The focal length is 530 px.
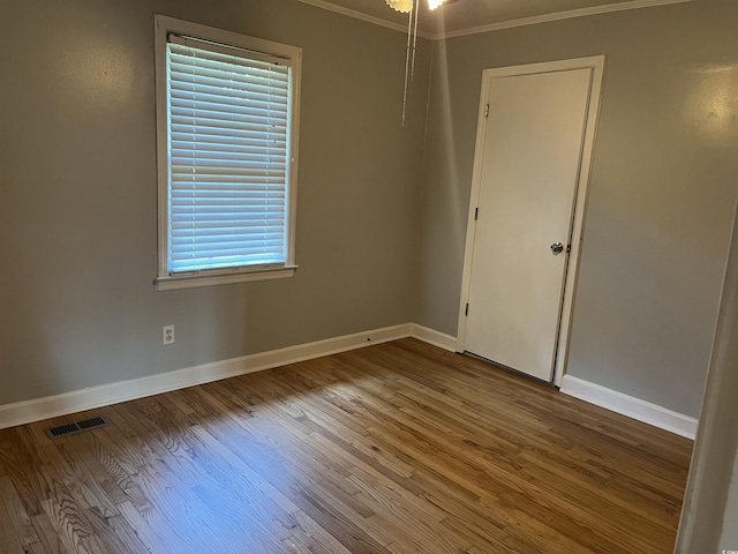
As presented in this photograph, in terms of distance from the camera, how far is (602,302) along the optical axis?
3.41 meters

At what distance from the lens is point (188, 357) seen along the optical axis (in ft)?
11.0

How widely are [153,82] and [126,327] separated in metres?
1.37

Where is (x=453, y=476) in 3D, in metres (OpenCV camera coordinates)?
(0.41, 0.96, 2.57)

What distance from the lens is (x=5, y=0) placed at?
2436 millimetres

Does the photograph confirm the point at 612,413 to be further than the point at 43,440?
Yes

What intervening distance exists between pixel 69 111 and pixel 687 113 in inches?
129

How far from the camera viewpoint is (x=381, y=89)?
3998mm

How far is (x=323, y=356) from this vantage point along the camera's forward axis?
407cm

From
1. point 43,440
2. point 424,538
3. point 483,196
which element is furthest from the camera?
point 483,196

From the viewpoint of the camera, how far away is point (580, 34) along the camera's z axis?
337 cm

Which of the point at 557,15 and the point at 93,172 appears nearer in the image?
the point at 93,172

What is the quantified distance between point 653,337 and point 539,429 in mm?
893

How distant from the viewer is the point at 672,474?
8.87 feet

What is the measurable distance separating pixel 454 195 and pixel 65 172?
268cm

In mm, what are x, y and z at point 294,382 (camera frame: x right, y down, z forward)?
(-494, 701, 3551)

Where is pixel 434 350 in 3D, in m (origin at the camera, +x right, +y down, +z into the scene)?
(0.53, 0.60, 4.38)

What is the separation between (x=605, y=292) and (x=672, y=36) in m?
1.51

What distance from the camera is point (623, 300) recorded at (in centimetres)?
331

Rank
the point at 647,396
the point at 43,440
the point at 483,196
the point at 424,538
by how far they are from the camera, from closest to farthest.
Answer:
1. the point at 424,538
2. the point at 43,440
3. the point at 647,396
4. the point at 483,196

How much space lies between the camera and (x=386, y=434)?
2.93 metres

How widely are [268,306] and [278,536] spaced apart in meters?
1.82

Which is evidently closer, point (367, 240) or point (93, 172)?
point (93, 172)
